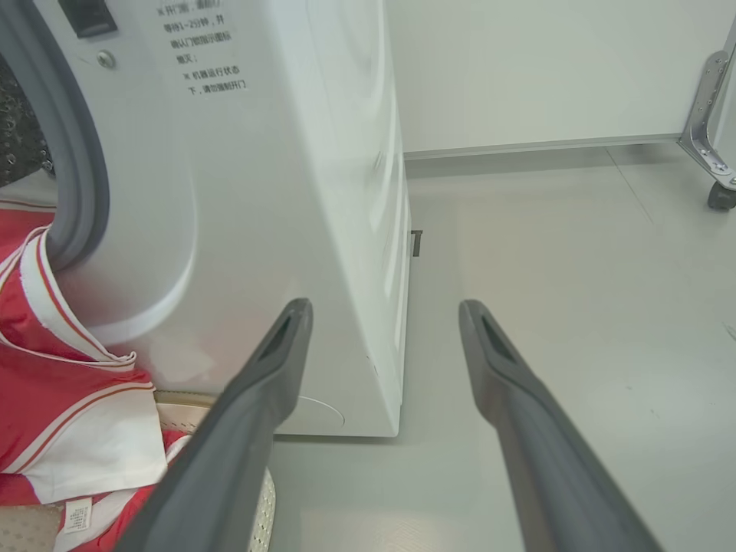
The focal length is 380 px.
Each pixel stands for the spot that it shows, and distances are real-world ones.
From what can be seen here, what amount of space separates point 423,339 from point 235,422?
51.7 centimetres

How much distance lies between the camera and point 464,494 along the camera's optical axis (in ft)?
1.285

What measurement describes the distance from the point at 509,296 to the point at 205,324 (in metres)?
0.471

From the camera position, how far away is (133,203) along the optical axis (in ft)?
0.814

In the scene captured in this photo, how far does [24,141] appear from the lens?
1.622 ft

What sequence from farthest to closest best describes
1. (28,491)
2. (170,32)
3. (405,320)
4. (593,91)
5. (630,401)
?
(593,91) → (405,320) → (630,401) → (28,491) → (170,32)

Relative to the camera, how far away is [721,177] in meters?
0.659

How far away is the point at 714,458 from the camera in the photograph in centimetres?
37.3

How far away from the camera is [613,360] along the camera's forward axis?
1.590 ft

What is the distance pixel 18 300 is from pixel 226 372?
165 mm

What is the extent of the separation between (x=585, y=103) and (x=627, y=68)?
0.083m

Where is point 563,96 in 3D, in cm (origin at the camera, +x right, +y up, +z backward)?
(37.4, 34.6, -73.8)

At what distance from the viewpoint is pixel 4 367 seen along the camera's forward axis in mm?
297

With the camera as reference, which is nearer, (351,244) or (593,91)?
(351,244)

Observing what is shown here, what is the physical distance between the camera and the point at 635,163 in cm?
82.7

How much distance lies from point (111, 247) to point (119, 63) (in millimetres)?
140

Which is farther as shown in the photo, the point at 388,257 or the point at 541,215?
the point at 541,215

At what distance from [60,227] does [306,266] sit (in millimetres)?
178

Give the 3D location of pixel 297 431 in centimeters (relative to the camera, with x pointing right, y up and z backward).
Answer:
(-8.6, -18.7, -43.9)

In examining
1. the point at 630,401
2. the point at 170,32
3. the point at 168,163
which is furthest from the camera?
the point at 630,401

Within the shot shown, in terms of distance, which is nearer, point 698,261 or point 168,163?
point 168,163

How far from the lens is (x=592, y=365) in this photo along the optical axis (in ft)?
1.596

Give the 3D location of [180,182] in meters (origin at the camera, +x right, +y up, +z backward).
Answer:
(-0.111, 0.055, -0.224)
